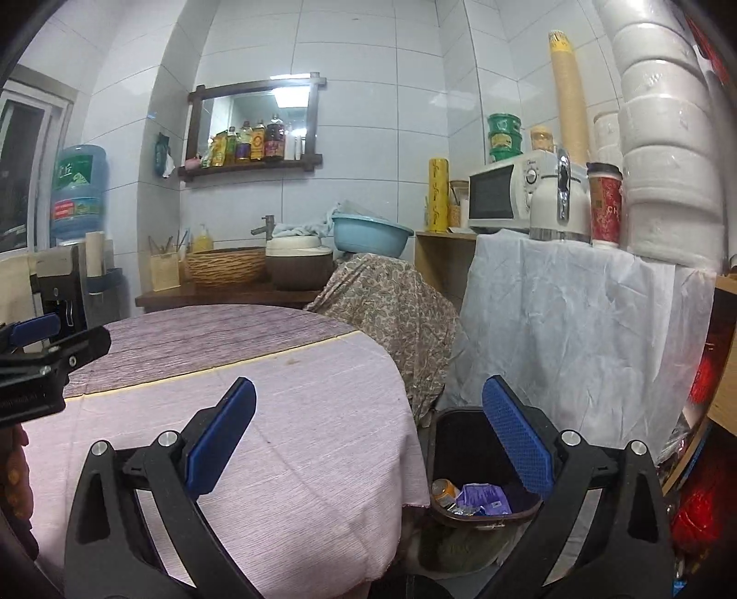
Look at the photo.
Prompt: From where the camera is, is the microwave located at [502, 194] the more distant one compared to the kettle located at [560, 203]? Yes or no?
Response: yes

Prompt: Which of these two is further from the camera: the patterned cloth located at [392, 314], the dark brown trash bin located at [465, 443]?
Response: patterned cloth

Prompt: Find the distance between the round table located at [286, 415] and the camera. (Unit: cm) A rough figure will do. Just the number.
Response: 31

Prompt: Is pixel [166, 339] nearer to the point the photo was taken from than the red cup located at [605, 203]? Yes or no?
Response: no

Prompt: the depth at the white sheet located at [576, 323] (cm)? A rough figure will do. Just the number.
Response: 43

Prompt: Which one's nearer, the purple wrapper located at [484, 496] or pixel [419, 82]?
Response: purple wrapper located at [484, 496]

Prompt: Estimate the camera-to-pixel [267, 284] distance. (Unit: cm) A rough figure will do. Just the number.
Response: 107

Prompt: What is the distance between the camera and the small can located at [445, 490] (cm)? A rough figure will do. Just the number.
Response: 52

